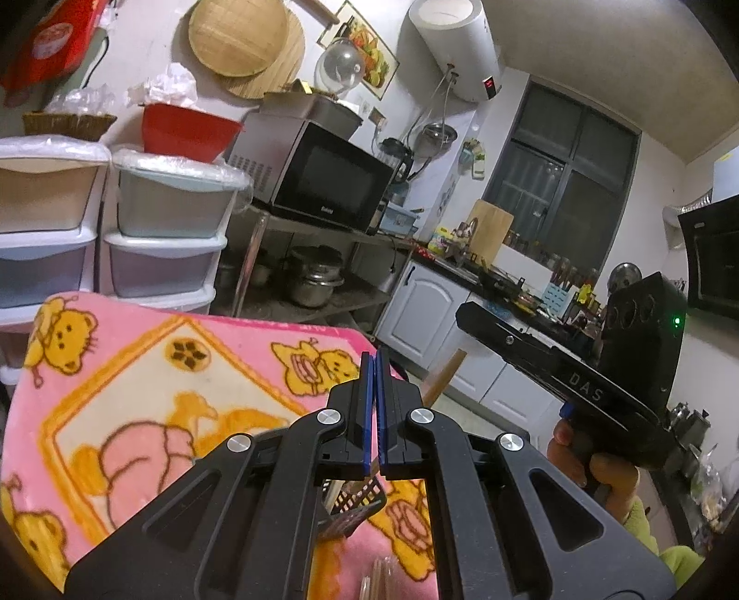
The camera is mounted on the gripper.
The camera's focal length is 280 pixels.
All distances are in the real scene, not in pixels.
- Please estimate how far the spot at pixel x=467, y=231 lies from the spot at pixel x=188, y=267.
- About 63 inches.
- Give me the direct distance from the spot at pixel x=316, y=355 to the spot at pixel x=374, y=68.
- I get 55 inches.
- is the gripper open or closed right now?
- closed, or very nearly
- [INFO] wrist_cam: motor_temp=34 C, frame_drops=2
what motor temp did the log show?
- The log shows a motor temp of 34 C.
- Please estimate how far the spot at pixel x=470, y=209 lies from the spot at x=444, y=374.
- Straight line: 84 inches.
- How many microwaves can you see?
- just one
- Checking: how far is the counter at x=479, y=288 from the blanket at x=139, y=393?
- About 63 inches.
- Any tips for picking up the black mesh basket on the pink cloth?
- Grip it gently by the rim and keep it level so nothing inside spills out.
